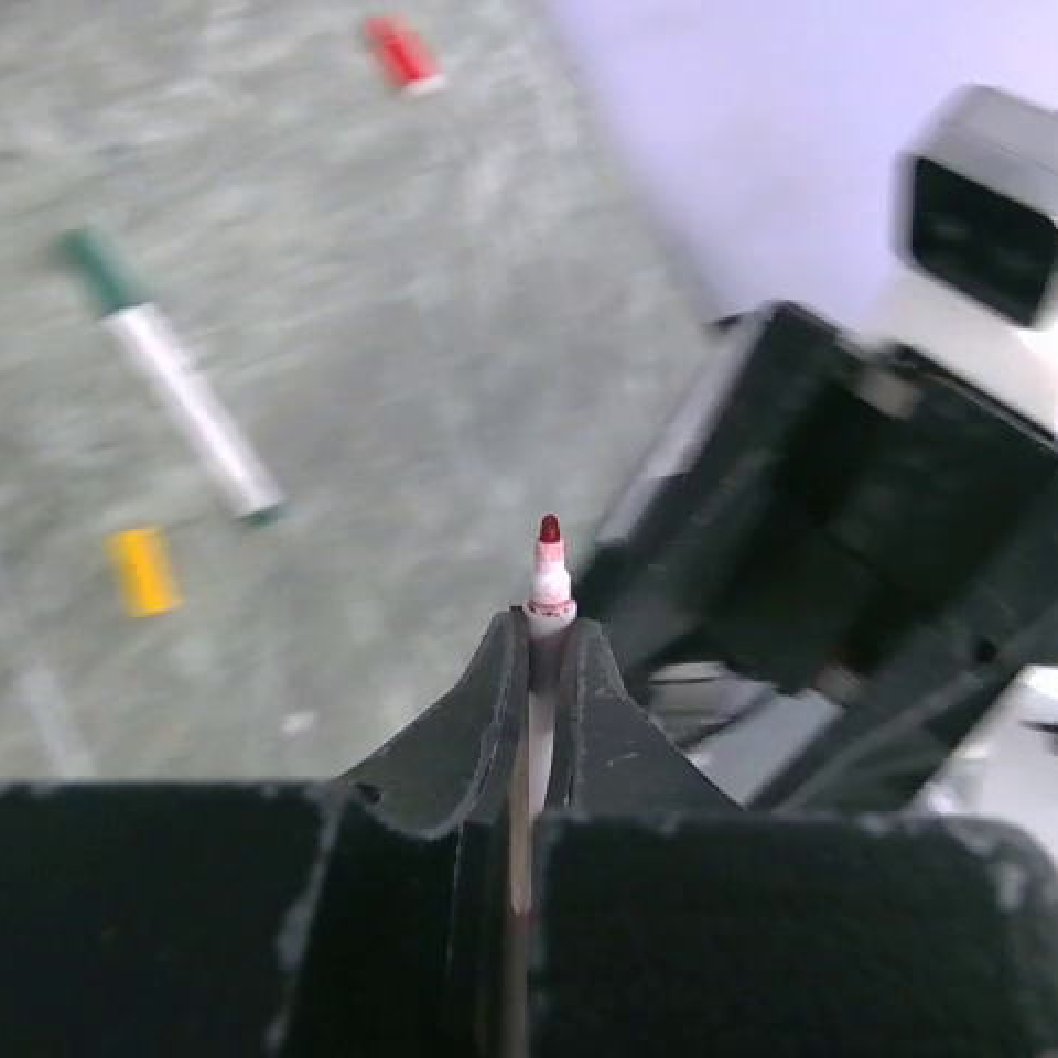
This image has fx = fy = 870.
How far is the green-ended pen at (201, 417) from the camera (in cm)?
31.2
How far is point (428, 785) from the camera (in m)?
0.077
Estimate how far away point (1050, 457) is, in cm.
19.4
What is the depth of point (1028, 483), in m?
0.197
